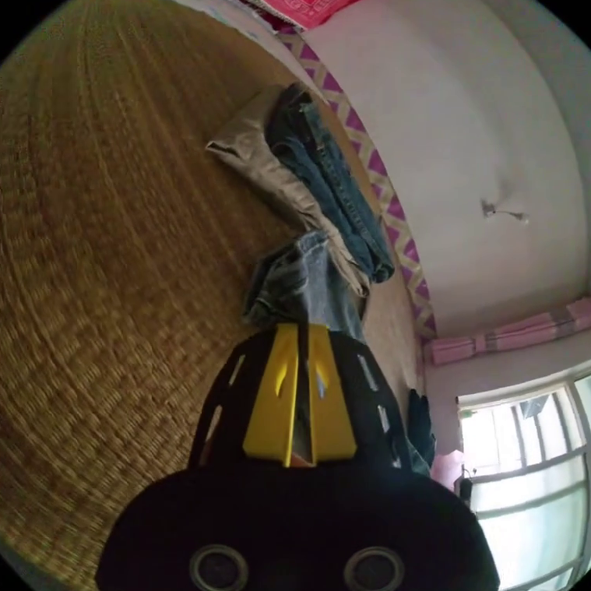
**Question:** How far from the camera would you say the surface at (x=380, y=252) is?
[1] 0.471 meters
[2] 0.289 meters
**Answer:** [1] 0.471 meters

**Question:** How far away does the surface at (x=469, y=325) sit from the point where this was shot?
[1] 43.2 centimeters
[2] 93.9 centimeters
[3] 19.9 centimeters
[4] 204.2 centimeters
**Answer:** [4] 204.2 centimeters

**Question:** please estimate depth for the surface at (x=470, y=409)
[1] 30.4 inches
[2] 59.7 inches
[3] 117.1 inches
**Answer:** [2] 59.7 inches

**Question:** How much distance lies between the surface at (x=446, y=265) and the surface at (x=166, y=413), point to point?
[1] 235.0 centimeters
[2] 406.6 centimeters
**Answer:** [1] 235.0 centimeters

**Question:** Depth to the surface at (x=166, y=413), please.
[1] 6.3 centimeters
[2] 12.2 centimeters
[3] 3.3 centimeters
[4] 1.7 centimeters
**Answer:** [2] 12.2 centimeters

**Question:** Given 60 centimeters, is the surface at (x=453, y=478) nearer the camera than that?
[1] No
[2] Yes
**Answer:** [1] No

